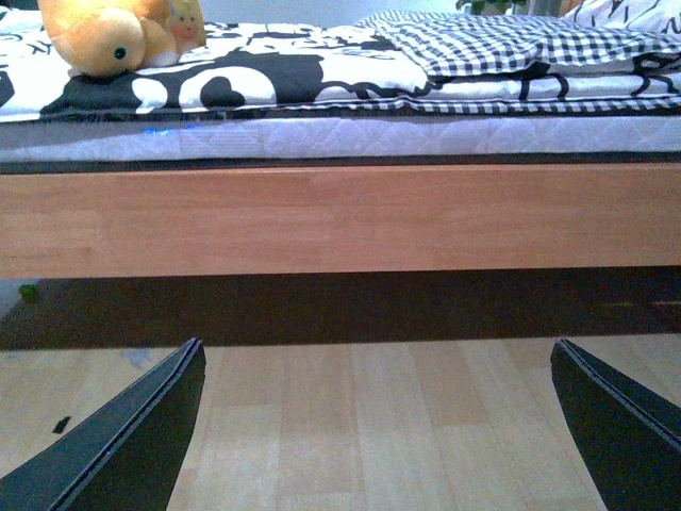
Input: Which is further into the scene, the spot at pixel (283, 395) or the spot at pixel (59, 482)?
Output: the spot at pixel (283, 395)
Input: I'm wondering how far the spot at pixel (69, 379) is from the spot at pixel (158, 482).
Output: 34.0 inches
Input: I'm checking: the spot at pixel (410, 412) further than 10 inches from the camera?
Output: yes
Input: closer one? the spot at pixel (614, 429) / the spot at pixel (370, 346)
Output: the spot at pixel (614, 429)
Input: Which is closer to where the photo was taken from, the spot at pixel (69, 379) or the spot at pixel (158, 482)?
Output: the spot at pixel (158, 482)
